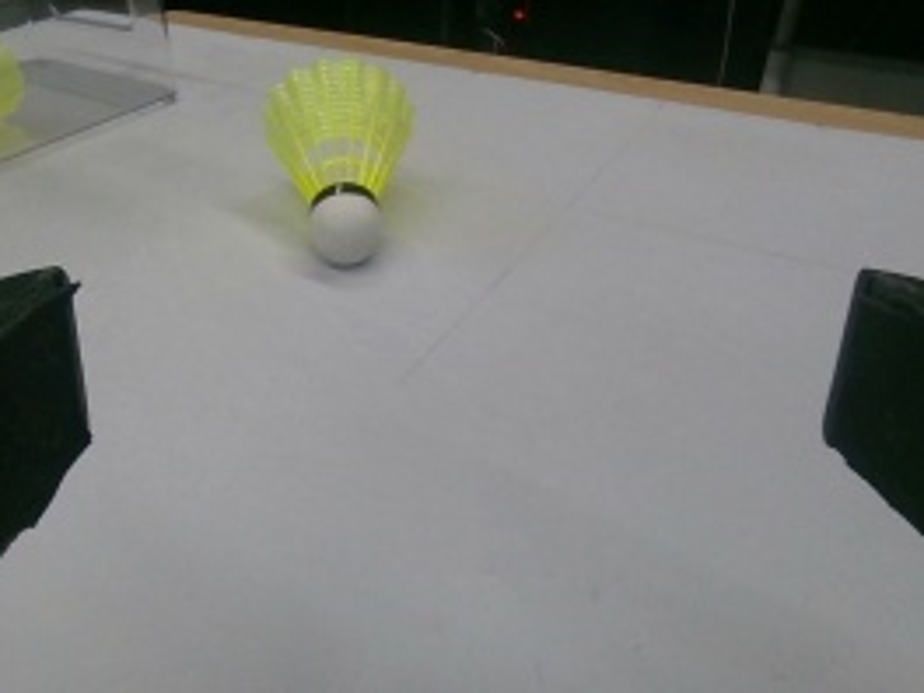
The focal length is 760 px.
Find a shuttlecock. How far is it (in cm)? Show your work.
Location: (337, 113)
Edges: (281, 162), (397, 162)
Apparent span = 397 - 281 = 116 px
Real span ≈ 4.6 cm
Depth = focal length × real span / apparent span = 760 × 4.6 / 116 = 30.1 cm
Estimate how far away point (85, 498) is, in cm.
19.3
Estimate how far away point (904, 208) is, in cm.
31.7
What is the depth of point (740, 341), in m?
0.244
